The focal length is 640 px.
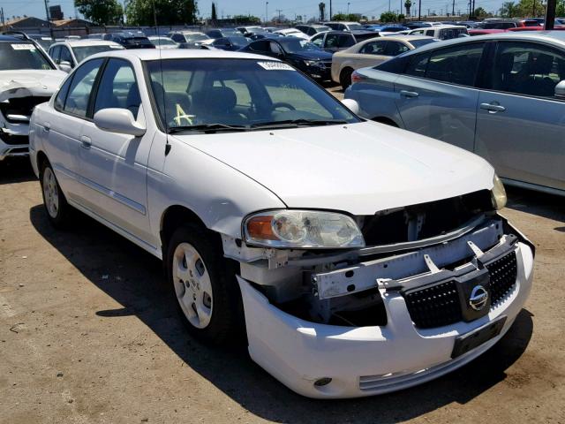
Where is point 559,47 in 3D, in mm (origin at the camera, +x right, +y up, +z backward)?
(2583, 1537, -5949)

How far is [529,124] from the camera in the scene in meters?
5.97

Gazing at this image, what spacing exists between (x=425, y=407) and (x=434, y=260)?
2.37ft

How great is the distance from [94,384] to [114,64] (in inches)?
100

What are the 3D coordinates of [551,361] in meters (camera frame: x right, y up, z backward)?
(1.48, -0.83, -3.52)

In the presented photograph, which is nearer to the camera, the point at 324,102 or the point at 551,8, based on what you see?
the point at 324,102

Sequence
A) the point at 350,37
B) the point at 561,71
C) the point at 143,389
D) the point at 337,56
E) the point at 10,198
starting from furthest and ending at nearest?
the point at 350,37
the point at 337,56
the point at 10,198
the point at 561,71
the point at 143,389

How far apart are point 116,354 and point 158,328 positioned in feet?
1.22

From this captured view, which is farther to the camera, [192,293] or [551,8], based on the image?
[551,8]

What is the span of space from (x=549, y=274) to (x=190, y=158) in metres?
2.81

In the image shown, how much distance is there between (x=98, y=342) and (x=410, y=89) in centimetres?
467

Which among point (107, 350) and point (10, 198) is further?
point (10, 198)

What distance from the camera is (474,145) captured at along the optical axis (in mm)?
6473

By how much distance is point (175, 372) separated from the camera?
3475 millimetres

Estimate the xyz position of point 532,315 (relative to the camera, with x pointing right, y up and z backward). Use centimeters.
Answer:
(159, -66, -405)

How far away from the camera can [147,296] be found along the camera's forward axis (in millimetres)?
4488

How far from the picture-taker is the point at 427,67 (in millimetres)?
7062

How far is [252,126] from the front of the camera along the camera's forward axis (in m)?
4.17

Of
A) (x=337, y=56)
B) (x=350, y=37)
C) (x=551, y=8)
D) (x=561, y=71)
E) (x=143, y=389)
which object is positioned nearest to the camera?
(x=143, y=389)

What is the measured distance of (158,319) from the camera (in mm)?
4113

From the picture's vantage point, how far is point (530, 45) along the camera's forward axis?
6145mm

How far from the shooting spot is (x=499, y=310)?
323cm

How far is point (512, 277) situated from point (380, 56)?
1343 cm
